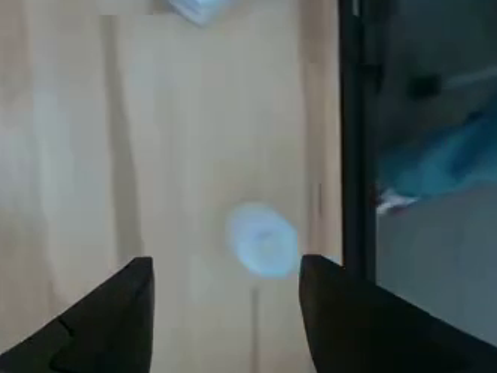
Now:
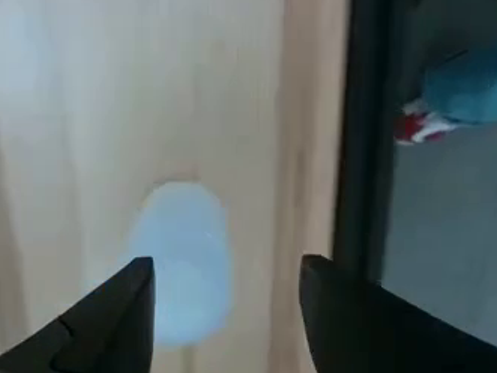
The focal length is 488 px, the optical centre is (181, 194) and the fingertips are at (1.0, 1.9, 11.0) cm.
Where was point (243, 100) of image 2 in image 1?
[284, 153]
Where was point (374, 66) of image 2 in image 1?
[357, 136]
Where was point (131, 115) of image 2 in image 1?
[219, 163]
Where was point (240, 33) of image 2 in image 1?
[281, 113]
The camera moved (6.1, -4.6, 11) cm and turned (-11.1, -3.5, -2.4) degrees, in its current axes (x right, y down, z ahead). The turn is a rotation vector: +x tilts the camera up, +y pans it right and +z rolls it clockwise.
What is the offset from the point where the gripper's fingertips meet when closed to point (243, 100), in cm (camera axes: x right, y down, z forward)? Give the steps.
Same point in image 1: (284, 153)
Lens distortion: small
Corrected for the turn = (284, 153) rotated by (11.1, 3.5, 2.4) degrees = (324, 59)
Disparity in x = 324 - 243 = 81 px
Pixels from centre = 324 - 181 = 143 px
Depth = (focal length * move right - pixels from centre * move ahead) / disparity = (488 * 6.1 - 143 * 11) / 81 = (2976.8 - 1573) / 81 = 1403.8 / 81 = 17.3 cm
Right of the camera = (x - centre x) * depth / focal length = (243 - 181) * 17.3 / 488 = 2.2 cm
Down from the camera = (y - centre y) * depth / focal length = (100 - 194) * 17.3 / 488 = -3.3 cm
From the fingertips = (right, down, depth) - fingertips = (2.2, -3.3, 17.3) - (1.0, 1.9, 11.0) = (1.2, -5.2, 6.3) cm
If I closed now, would that point be between the fingertips? no
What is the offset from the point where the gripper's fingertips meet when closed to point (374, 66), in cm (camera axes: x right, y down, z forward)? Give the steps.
Same point in image 1: (357, 136)
Lens distortion: small
Corrected for the turn = (357, 136) rotated by (11.1, 3.5, 2.4) degrees = (404, 43)
Disparity in x = 404 - 374 = 30 px
Pixels from centre = 404 - 181 = 223 px
Depth = (focal length * move right - pixels from centre * move ahead) / disparity = (488 * 6.1 - 223 * 11) / 30 = (2976.8 - 2453) / 30 = 523.8 / 30 = 17.5 cm
Right of the camera = (x - centre x) * depth / focal length = (374 - 181) * 17.5 / 488 = 6.9 cm
Down from the camera = (y - centre y) * depth / focal length = (66 - 194) * 17.5 / 488 = -4.6 cm
From the fingertips = (right, down, depth) - fingertips = (6.9, -4.6, 17.5) - (1.0, 1.9, 11.0) = (5.9, -6.5, 6.5) cm
If I closed now, would that point be between the fingertips? no
